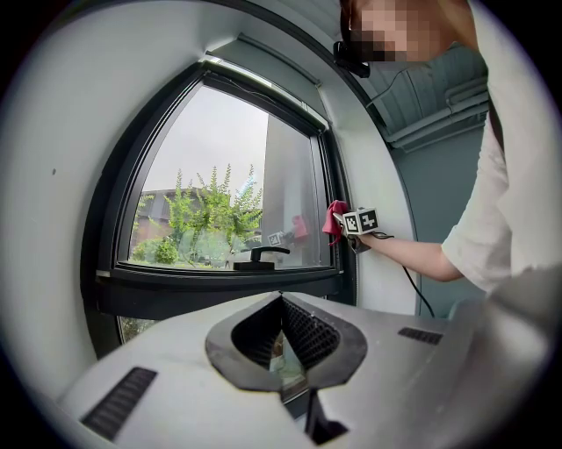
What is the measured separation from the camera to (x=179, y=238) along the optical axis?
0.294 metres

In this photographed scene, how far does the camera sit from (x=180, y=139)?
31.8 centimetres

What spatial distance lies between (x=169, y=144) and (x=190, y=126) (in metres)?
0.103

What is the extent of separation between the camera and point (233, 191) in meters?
0.404

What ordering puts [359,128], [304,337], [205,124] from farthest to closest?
[359,128] > [205,124] > [304,337]

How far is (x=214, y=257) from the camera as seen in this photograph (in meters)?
0.334

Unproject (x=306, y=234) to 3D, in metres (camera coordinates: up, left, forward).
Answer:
(-0.044, -0.117, 0.566)

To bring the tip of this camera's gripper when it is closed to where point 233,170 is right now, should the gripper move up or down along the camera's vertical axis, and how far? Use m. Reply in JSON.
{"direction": "up", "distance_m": 0.235}

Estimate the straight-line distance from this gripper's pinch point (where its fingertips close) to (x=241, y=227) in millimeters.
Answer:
320

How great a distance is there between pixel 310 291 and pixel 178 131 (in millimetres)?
677

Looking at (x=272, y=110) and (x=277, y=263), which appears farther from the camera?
(x=272, y=110)

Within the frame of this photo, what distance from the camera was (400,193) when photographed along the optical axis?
14.77 inches

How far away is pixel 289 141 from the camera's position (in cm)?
60.5

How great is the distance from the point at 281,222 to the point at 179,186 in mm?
356

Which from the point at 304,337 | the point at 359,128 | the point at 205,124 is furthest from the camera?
the point at 359,128

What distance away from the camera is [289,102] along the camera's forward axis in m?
0.503

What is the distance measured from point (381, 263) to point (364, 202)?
25.5cm

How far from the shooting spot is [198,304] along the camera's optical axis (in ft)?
0.721

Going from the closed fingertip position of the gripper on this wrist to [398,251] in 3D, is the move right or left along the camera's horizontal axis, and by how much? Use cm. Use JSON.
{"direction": "right", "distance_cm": 31.3}

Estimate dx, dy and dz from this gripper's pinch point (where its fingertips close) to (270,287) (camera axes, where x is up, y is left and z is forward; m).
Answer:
(-0.105, 0.033, 0.204)

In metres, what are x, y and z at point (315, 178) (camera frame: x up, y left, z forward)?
(0.231, -0.178, 0.629)

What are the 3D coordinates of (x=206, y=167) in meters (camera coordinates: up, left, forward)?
(0.176, 0.227, 0.363)

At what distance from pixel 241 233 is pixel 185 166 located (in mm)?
266

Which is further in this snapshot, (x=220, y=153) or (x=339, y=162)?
(x=339, y=162)

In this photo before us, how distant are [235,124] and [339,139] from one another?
0.542 metres

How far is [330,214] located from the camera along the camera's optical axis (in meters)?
0.513
